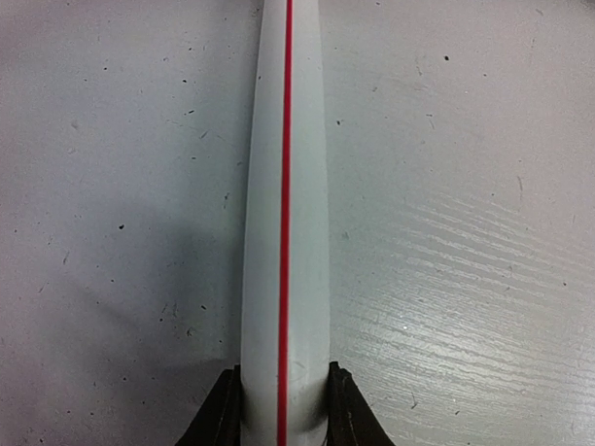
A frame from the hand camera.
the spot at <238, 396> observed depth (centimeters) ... 8.3
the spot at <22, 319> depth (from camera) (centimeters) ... 10.4
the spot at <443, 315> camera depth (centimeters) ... 10.1
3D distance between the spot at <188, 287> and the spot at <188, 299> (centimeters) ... 0.4
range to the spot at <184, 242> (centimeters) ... 11.1
